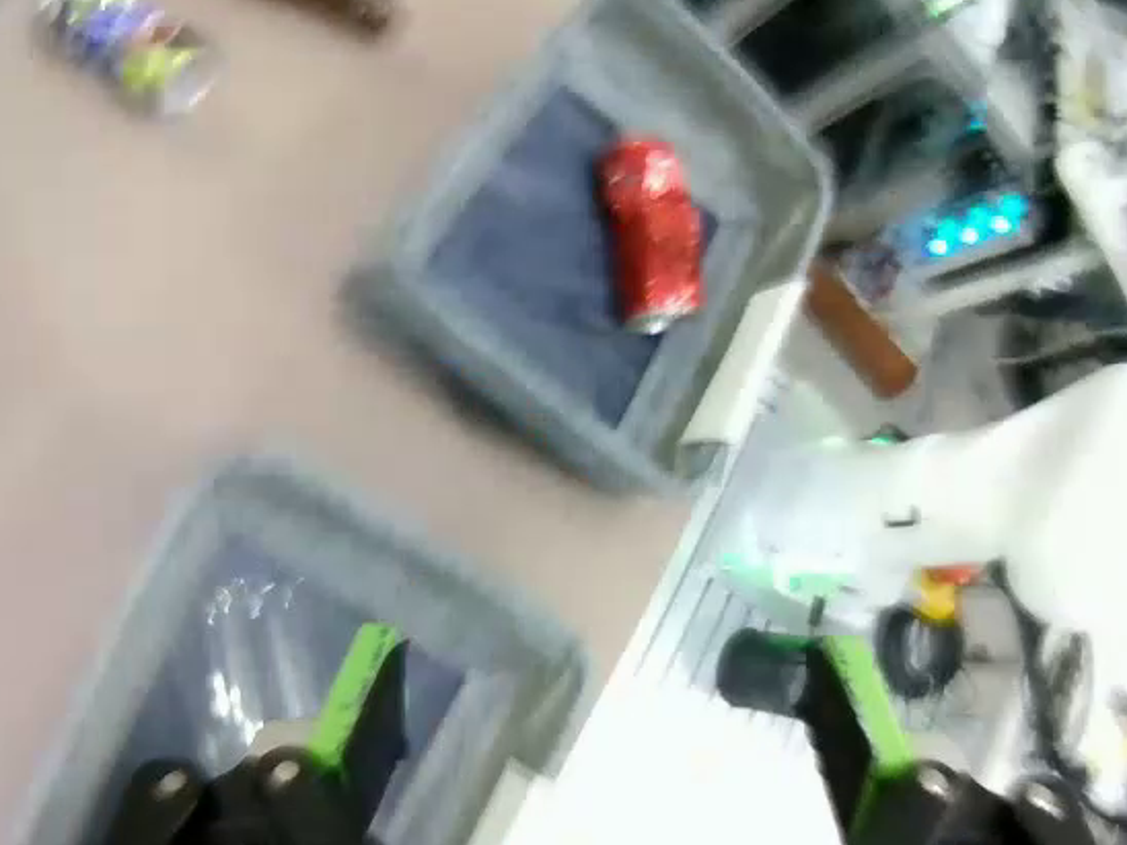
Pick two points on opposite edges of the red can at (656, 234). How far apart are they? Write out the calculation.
Physical span ≈ 5.8 cm
Edges: (615, 241), (700, 227)
Span in the image = √((700 − 615)² + (241 − 227)²) = 86 px
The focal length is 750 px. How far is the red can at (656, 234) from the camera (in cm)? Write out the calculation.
Distance = focal length × physical span / span in the image = 750 × 5.8 / 86 = 50.6 cm
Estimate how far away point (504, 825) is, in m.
0.36
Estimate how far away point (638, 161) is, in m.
0.47
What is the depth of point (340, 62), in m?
0.42
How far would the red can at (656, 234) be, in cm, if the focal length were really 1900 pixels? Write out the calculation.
Distance = focal length × physical span / span in the image = 1900 × 5.8 / 86 = 128.1 cm
